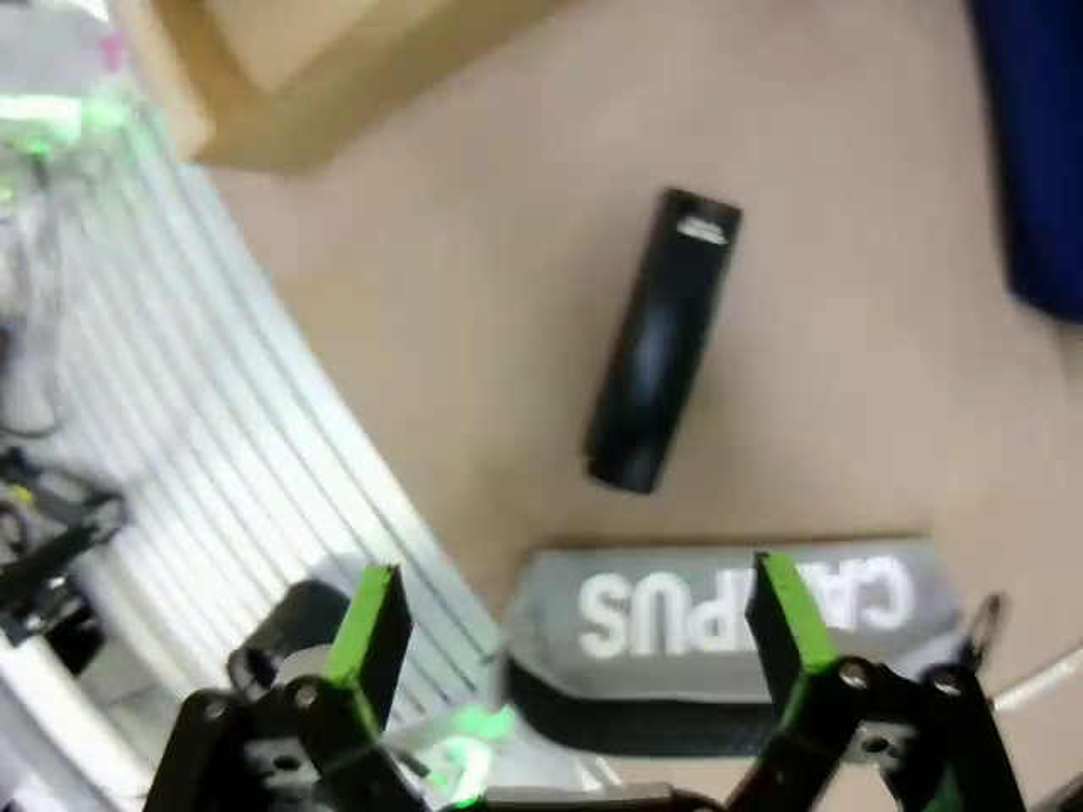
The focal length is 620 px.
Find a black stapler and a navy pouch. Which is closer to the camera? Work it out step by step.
Black stapler: pixel (664, 339), depth ≈ 21.0 cm
Navy pouch: pixel (1036, 153), depth ≈ 18.2 cm
Compare the depths: 18.2 < 21.0
Closer: navy pouch
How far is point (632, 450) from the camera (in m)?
0.22
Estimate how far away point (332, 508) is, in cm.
46.1
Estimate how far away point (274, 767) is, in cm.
9.2
